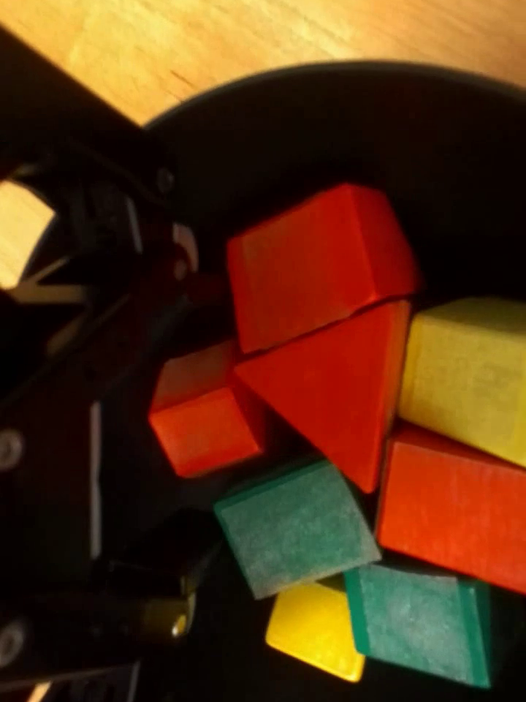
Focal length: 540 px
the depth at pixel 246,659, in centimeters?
15.8cm
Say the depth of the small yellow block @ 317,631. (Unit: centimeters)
14.9cm
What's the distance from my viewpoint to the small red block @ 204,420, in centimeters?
14.3cm
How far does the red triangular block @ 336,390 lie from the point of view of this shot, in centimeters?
12.5cm
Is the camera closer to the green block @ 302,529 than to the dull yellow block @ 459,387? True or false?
false
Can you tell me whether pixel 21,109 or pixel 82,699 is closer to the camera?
pixel 21,109
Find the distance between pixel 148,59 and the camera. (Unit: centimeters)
18.9cm
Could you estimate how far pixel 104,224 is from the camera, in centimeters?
11.2cm
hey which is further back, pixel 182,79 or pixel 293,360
pixel 182,79
